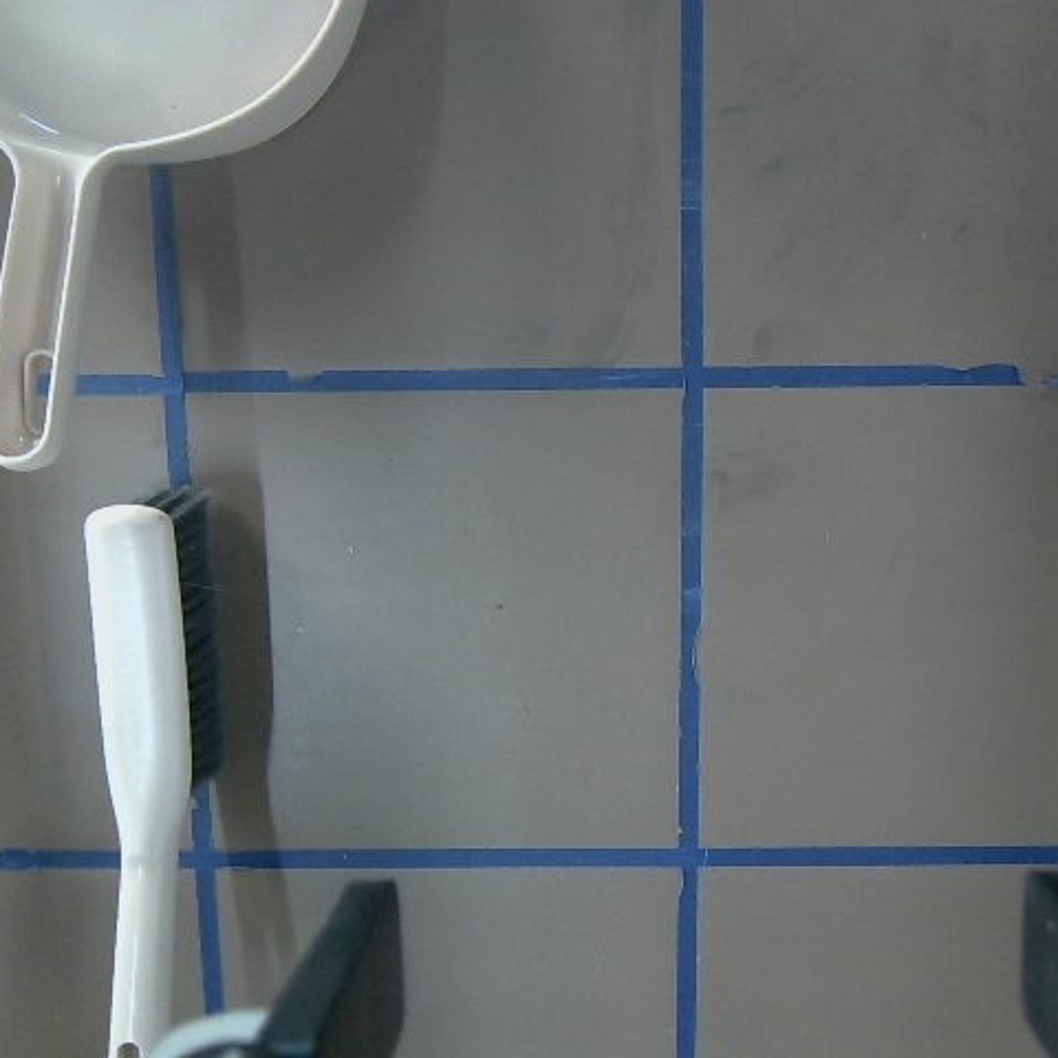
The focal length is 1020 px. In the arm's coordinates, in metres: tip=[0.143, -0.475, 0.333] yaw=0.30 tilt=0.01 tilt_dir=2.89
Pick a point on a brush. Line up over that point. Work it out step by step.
Brush: at (148, 549)
Where the gripper would land: (667, 590)
Error right in the picture ≈ -0.222 m
Error up in the picture ≈ 0.030 m
Picture right, in the arm's axes = (cos(yaw), sin(yaw)) = (cos(0.30), sin(0.30)) = (0.955, 0.296)
Picture up, in the arm's axes = (-sin(yaw), cos(yaw)) = (-0.296, 0.955)
Move = error right * picture right + error up * picture up = -0.222 * (0.955, 0.296) + 0.030 * (-0.296, 0.955) = (-0.221, -0.037) m
Target = tip + move = (0.143, -0.475) + (-0.221, -0.037) = (-0.078, -0.512) m
Distance to move = sqrt((-0.221)^2 + (-0.037)^2) = 0.224 m
Lined up to begin with (within 0.02 m)? 0.224 >= 0.02, so no
